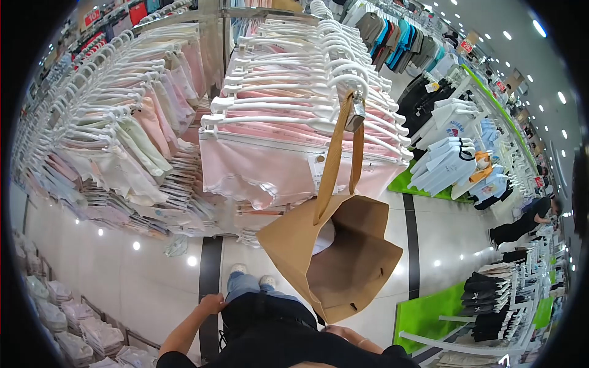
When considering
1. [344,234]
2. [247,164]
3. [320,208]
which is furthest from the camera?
[344,234]

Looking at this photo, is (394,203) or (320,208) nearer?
(320,208)

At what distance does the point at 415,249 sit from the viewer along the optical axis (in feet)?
4.596

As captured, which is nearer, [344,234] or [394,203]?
[344,234]

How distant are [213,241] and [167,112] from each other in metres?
1.082

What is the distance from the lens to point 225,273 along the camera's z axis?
110.1 cm

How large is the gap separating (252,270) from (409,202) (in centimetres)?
149.9

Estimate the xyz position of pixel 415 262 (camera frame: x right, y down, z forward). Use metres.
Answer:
(1.041, 0.632, 1.338)

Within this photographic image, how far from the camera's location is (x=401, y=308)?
113.5 cm

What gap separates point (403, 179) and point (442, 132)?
62.1 centimetres

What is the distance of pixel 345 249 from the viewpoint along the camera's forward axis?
0.380m

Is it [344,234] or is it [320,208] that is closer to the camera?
[320,208]

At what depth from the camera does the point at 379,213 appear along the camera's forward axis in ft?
0.839

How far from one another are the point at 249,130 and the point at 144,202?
1.108 ft

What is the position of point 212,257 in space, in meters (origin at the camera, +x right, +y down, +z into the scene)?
(-0.574, 0.451, 1.118)

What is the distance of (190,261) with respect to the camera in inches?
95.67

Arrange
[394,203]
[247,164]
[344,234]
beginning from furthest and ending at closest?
[394,203], [344,234], [247,164]

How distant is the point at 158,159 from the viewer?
25.9 centimetres

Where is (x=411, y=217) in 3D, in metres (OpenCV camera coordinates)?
(1.066, 0.253, 1.524)

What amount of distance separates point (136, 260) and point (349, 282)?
10.760 ft

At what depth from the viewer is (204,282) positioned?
1.031 metres

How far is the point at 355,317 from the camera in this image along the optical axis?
1.337m

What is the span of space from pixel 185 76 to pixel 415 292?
6.317 feet
